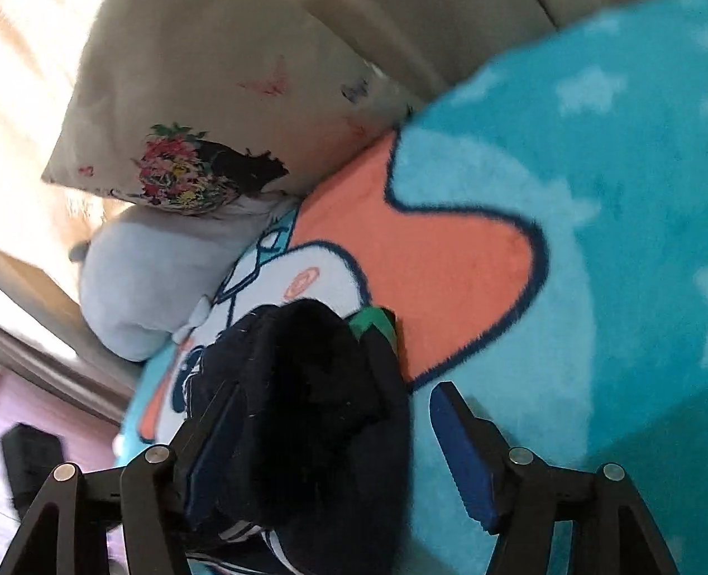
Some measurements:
> Does the camera see the pants seen at <309, 425> at a greater distance than the spot at <195, 128>? Return a boolean.
false
> Report the point-to-point distance between the spot at <182, 307> and the spot at <357, 204>. Report lengths in centimetres.
28.8
> Estimate the camera's range to the spot at <357, 204>. Report lengths in centimetres.
27.6
> Who is nearer to the camera, the spot at <299, 454> or the spot at <119, 53>?
spot at <299, 454>
